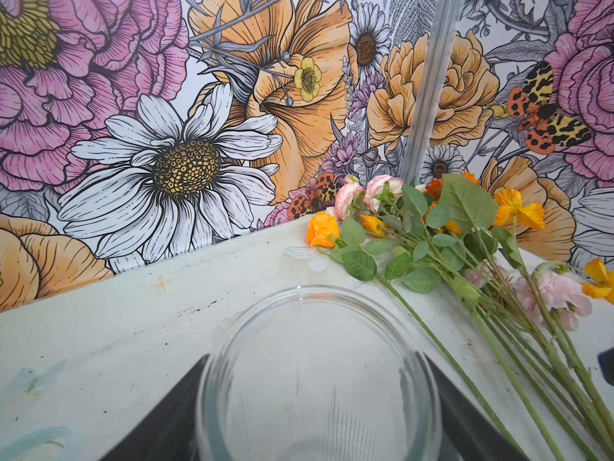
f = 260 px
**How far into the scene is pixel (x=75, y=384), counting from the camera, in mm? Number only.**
272

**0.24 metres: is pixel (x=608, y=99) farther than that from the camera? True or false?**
True

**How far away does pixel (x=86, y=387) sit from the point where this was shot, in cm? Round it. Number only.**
27

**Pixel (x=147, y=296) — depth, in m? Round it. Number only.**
0.37

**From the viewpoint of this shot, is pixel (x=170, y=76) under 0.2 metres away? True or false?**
False

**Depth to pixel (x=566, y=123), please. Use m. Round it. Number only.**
0.44

